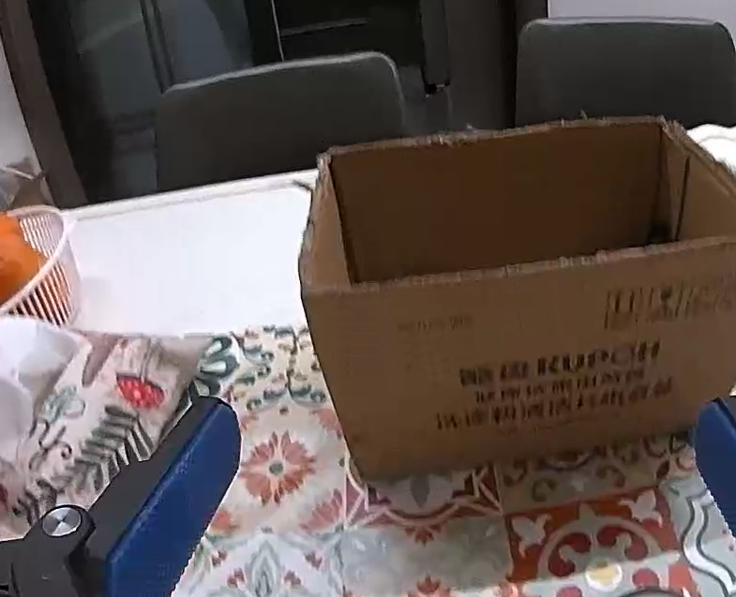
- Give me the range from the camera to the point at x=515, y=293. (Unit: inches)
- About 9.6 in
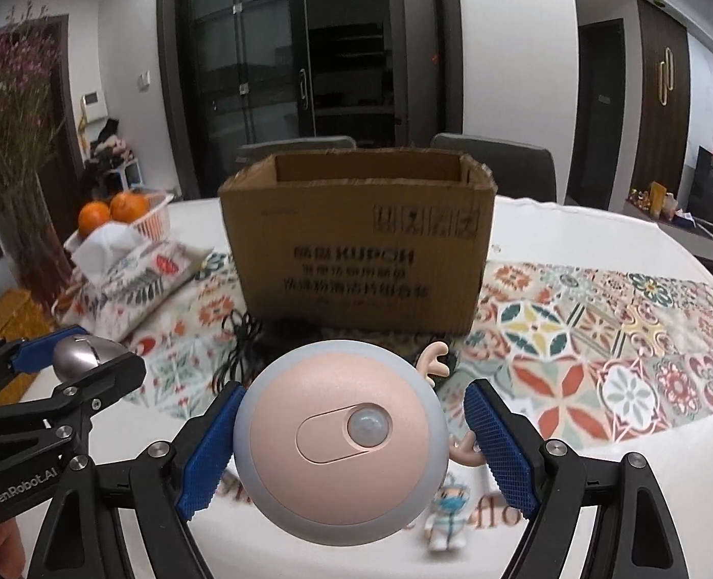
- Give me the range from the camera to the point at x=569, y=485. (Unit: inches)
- About 2.0 in
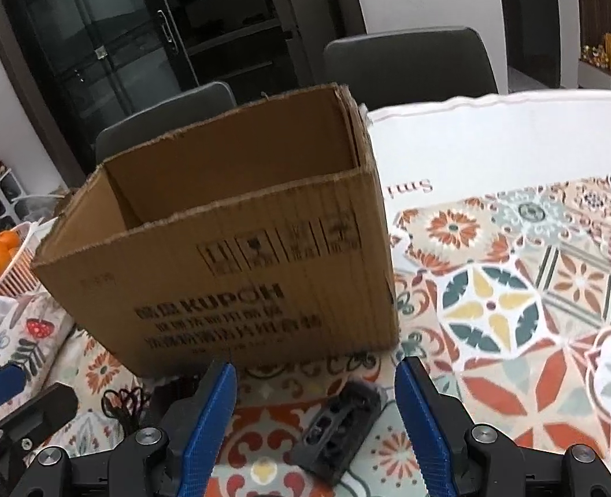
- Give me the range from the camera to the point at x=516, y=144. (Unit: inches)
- About 16.1 in
